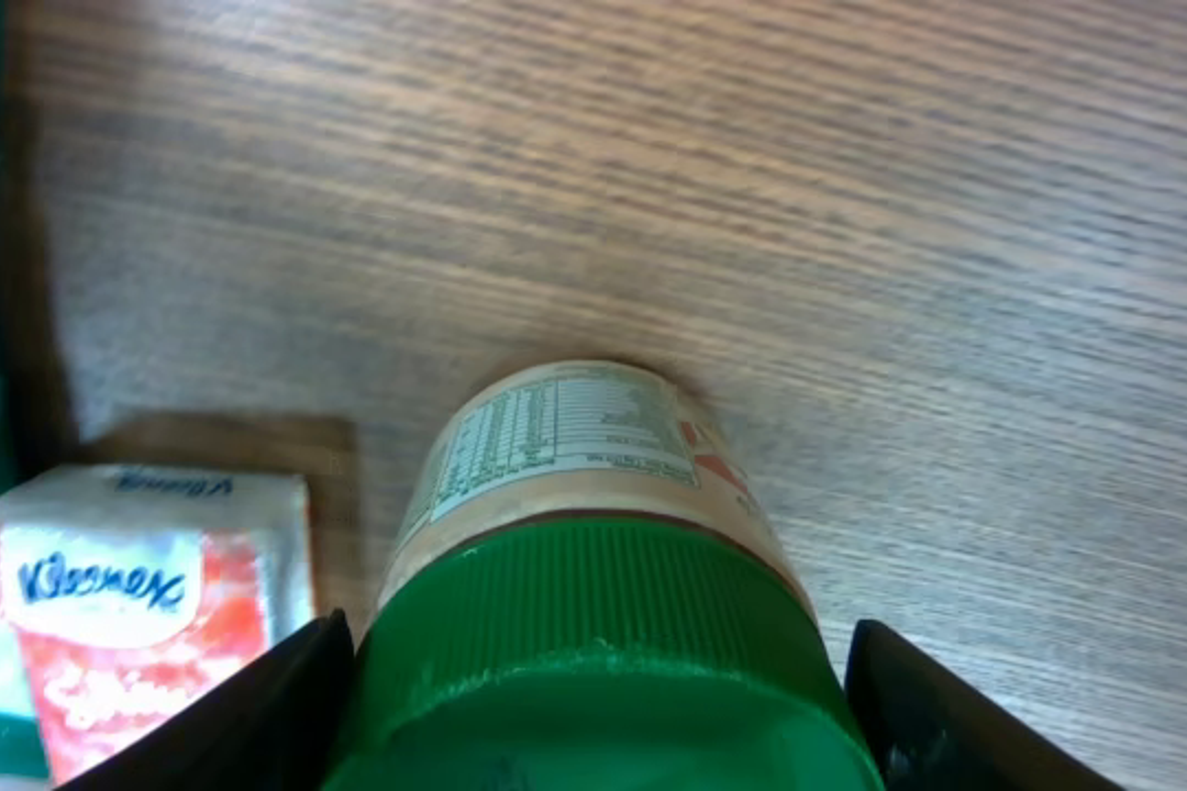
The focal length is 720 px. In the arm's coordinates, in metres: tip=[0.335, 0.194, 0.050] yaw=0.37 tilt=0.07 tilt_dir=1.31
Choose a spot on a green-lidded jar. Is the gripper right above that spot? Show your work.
Green-lidded jar: pixel (594, 651)
Going straight down, the gripper lands at: (588, 452)
Offset right in the picture ~ -0.001 m
Offset up in the picture ~ 0.022 m, after correcting for the viewing angle (in raw pixels, the point is below the landing spot)
Picture right, in the arm's axes = (cos(yaw), sin(yaw)) = (cos(0.37), sin(0.37)) = (0.932, 0.362)
Picture up, in the arm's axes = (-sin(yaw), cos(yaw)) = (-0.362, 0.932)
Move = offset right * picture right + offset up * picture up = -0.001 * (0.932, 0.362) + 0.022 * (-0.362, 0.932) = (-0.009, 0.020) m
Target = tip + move = (0.335, 0.194) + (-0.009, 0.020) = (0.326, 0.214) m
Distance to move = sqrt((-0.009)**2 + 0.020**2) = 0.022 m
Lined up (within 0.02 m)? 0.022 >= 0.02, so no
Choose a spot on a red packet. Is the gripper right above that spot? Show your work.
Red packet: pixel (146, 581)
Going straight down, the gripper lands at: (588, 452)
Offset right in the picture ~ -0.081 m
Offset up in the picture ~ -0.013 m
Picture right, in the arm's axes = (cos(yaw), sin(yaw)) = (cos(0.37), sin(0.37)) = (0.932, 0.362)
Picture up, in the arm's axes = (-sin(yaw), cos(yaw)) = (-0.362, 0.932)
Move = offset right * picture right + offset up * picture up = -0.081 * (0.932, 0.362) + (-0.013) * (-0.362, 0.932) = (-0.071, -0.041) m
Target = tip + move = (0.335, 0.194) + (-0.071, -0.041) = (0.264, 0.153) m
Distance to move = sqrt((-0.071)**2 + (-0.041)**2) = 0.082 m
Lined up (within 0.02 m)? 0.082 >= 0.02, so no
